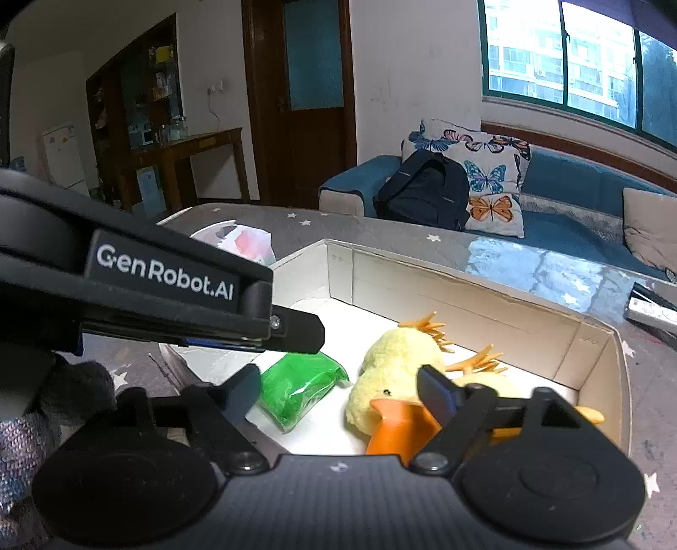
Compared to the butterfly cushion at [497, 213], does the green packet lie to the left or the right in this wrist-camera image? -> left
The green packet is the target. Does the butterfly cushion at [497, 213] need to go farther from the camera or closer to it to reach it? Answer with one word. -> closer
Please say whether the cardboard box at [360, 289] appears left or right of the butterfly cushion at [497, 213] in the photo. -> left
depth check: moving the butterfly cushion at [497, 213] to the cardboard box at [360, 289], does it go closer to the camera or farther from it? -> closer
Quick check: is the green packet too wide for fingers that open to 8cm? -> no
